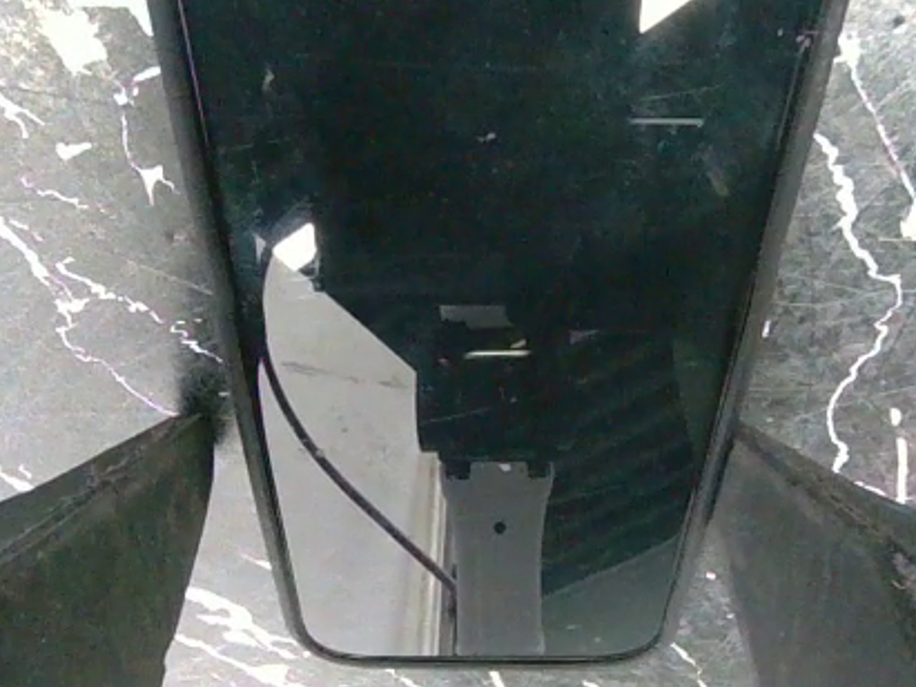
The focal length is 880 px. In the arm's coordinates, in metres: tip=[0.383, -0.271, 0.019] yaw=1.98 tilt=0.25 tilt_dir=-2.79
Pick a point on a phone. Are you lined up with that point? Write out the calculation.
Phone: pixel (495, 54)
Going straight down, the gripper lands at: (456, 435)
Offset right in the picture: about 0.005 m
Offset up in the picture: about 0.069 m
Picture right, in the arm's axes = (cos(yaw), sin(yaw)) = (cos(1.98), sin(1.98)) = (-0.398, 0.917)
Picture up, in the arm's axes = (-sin(yaw), cos(yaw)) = (-0.917, -0.398)
Move = offset right * picture right + offset up * picture up = 0.005 * (-0.398, 0.917) + 0.069 * (-0.917, -0.398) = (-0.065, -0.023) m
New position = tip + move = (0.383, -0.271) + (-0.065, -0.023) = (0.318, -0.294) m
Distance to move = sqrt((-0.065)^2 + (-0.023)^2) = 0.069 m
Lined up (within 0.02 m)? 0.069 >= 0.02, so no
